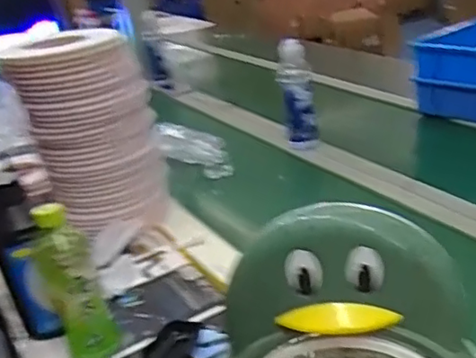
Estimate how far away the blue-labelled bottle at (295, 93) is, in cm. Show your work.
Edges: (290, 38), (302, 149)
True span: about 24.6 cm
Span in the image = sqrt((302 - 290)^2 + (149 - 38)^2) = 112 px
Focal length: about 600 px
Distance from the camera = focal length * true span / span in the image = 600 * 24.6 / 112 = 131.8 cm
